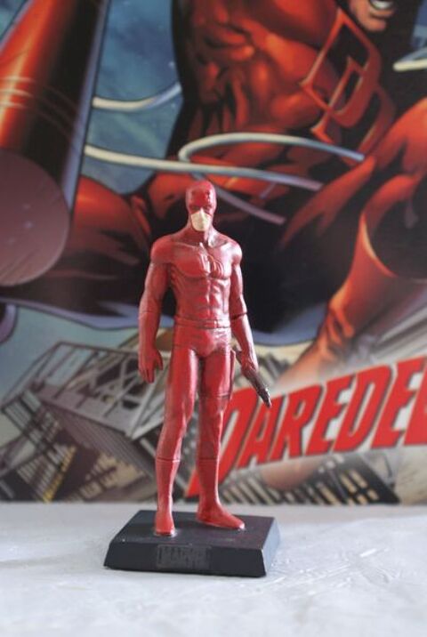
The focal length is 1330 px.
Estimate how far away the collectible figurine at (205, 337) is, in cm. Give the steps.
Edge pixels: (195, 182), (230, 528)
Actual span ≈ 9.2 cm
Span in pixels = √((230 - 195)² + (528 - 182)²) = 348 px
Distance = focal length × actual span / span in pixels = 1330 × 9.2 / 348 = 35.2 cm
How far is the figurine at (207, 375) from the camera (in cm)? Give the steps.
Edge pixels: (196, 181), (221, 528)
Actual span ≈ 9.2 cm
Span in pixels = √((221 - 196)² + (528 - 181)²) = 348 px
Distance = focal length × actual span / span in pixels = 1330 × 9.2 / 348 = 35.2 cm
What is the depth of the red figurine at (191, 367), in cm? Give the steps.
Edge pixels: (196, 182), (231, 528)
Actual span ≈ 9.2 cm
Span in pixels = √((231 - 196)² + (528 - 182)²) = 348 px
Distance = focal length × actual span / span in pixels = 1330 × 9.2 / 348 = 35.2 cm
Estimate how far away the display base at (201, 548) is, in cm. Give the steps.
Edge pixels: (112, 538), (277, 548)
Actual span ≈ 4.4 cm
Span in pixels = √((277 - 112)² + (548 - 538)²) = 165 px
Distance = focal length × actual span / span in pixels = 1330 × 4.4 / 165 = 35.5 cm
